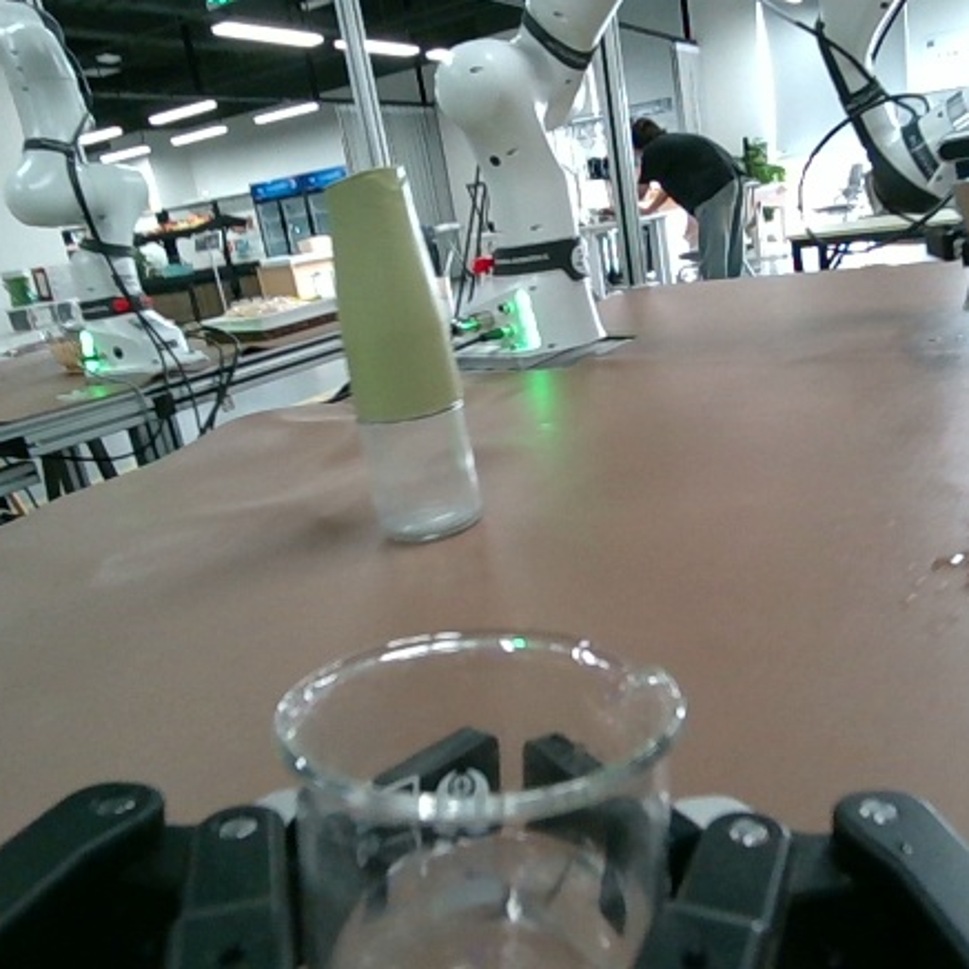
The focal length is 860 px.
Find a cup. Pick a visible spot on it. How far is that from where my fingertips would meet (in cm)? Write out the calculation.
Where the fingertips would meet: pixel (521, 753), depth ~ 16.4 cm
Cup: pixel (486, 737), depth ~ 14.2 cm
Forward = object depth - fingertip depth = 14.2 - 16.4 = -2.2 cm
Right of the fingertips ~ -0.4 cm
Down from the fingertips ~ -1.1 cm
Total distance = sqrt(forward**2 + right**2 + down**2) = sqrt((-2.2)**2 + (-0.4)**2 + (-1.1)**2) = 2.5 cm
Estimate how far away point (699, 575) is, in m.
0.455
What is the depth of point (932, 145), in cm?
82.6
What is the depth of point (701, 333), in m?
1.163
